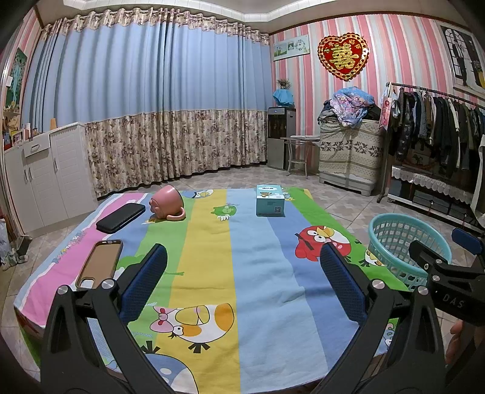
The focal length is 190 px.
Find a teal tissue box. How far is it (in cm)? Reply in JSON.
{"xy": [270, 198], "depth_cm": 46.7}
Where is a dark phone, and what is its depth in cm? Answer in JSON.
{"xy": [130, 211], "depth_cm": 46.7}
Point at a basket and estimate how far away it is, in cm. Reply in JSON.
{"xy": [391, 232], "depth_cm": 40.3}
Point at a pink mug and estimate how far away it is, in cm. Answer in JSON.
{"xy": [165, 203], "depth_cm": 44.6}
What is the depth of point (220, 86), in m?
2.522
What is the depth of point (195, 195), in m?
0.608
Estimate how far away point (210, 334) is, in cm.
16.7
